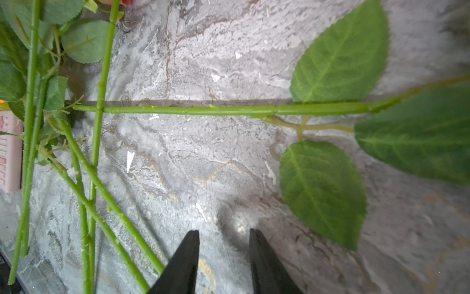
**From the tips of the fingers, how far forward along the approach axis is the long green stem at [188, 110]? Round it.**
4 centimeters.

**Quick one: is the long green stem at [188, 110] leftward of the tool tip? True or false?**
True.

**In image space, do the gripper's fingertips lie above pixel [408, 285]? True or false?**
True.

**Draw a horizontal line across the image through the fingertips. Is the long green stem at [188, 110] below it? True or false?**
False.

